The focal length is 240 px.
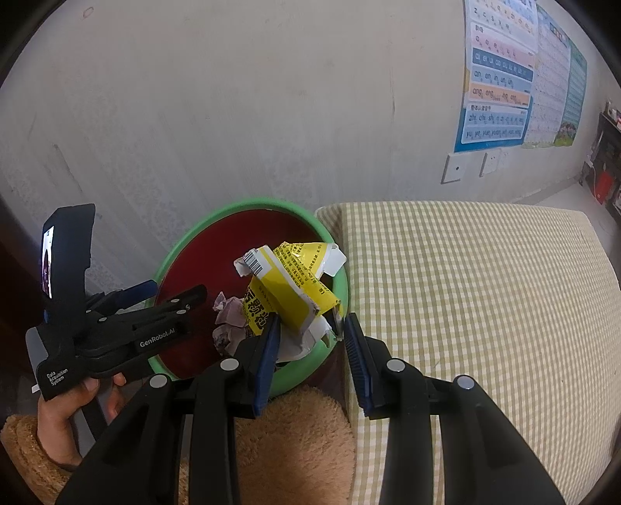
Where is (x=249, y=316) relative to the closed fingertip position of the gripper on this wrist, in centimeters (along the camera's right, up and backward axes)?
(-3.7, 0.5, -0.5)

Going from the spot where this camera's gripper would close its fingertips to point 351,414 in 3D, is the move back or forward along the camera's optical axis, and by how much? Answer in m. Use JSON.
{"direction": "forward", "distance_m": 0.032}

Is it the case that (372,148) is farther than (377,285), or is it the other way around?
(372,148)

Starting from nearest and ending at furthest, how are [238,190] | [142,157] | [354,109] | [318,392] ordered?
[318,392]
[142,157]
[354,109]
[238,190]

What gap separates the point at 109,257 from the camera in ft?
1.281

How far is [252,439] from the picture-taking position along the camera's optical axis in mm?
133

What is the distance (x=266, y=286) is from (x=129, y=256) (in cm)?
47.4

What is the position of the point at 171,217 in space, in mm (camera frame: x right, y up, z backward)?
(-264, 84, -391)

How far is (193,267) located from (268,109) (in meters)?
0.262

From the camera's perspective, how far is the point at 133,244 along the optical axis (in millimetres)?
397

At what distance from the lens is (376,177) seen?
18.67 inches

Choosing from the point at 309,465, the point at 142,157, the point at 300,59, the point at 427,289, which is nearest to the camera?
the point at 309,465

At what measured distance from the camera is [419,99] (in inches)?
13.68

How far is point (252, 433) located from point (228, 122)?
1.259 feet

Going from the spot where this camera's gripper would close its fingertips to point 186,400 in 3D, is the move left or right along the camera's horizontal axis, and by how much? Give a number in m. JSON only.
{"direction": "left", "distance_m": 0.043}

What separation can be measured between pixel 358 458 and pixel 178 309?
183 mm

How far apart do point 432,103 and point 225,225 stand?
0.453 meters

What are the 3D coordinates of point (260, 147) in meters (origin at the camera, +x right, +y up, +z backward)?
(-0.084, 0.187, -0.354)

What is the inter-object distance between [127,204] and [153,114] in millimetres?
174

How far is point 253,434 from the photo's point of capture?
137mm

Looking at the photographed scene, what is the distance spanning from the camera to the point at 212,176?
0.364m

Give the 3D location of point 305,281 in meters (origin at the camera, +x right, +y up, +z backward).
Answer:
(-0.003, -0.010, -0.129)

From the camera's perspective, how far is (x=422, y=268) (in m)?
0.236

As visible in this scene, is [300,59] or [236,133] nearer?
[300,59]

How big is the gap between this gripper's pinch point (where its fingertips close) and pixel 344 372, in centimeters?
9.1

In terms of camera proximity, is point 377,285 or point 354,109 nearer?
point 377,285

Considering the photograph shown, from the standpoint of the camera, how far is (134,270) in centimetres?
44.3
